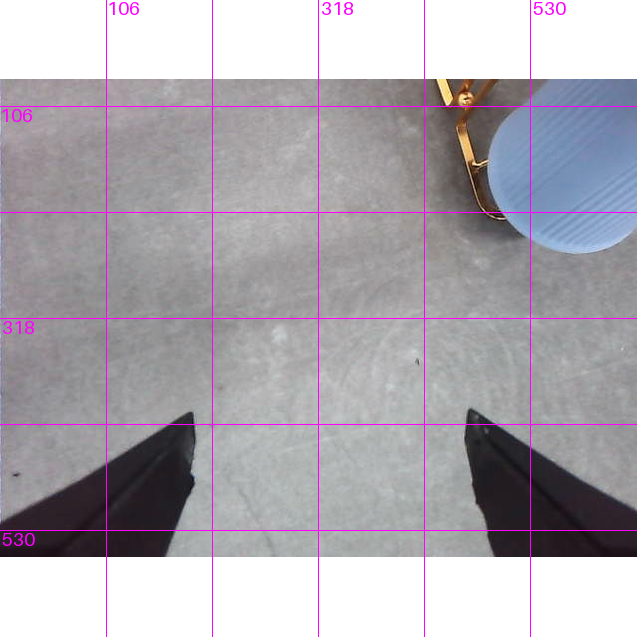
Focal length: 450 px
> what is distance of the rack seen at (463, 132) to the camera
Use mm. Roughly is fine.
The rack seen at (463, 132) appears at a camera distance of 274 millimeters.
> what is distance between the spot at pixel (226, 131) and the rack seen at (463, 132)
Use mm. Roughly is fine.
The distance separating the spot at pixel (226, 131) and the rack seen at (463, 132) is roughly 142 millimeters.
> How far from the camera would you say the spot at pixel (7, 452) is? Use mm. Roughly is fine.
The spot at pixel (7, 452) appears at a camera distance of 237 millimeters.
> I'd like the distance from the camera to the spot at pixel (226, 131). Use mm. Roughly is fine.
Along the camera's viewing axis, the spot at pixel (226, 131) is 267 millimeters out.
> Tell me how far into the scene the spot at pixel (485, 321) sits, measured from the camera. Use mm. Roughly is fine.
The spot at pixel (485, 321) sits 266 millimeters from the camera.
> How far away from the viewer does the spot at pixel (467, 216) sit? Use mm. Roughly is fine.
Along the camera's viewing axis, the spot at pixel (467, 216) is 273 millimeters out.
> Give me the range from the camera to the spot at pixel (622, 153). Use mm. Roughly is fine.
The estimated depth of the spot at pixel (622, 153) from the camera is 166 millimeters.
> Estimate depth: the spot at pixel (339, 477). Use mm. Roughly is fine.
Seen from the camera, the spot at pixel (339, 477) lies at a depth of 250 millimeters.
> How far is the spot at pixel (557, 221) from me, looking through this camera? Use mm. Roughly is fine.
Measured from the camera, the spot at pixel (557, 221) is 205 millimeters away.
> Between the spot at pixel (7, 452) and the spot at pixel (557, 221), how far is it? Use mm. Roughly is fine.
The distance separating the spot at pixel (557, 221) and the spot at pixel (7, 452) is roughly 297 millimeters.
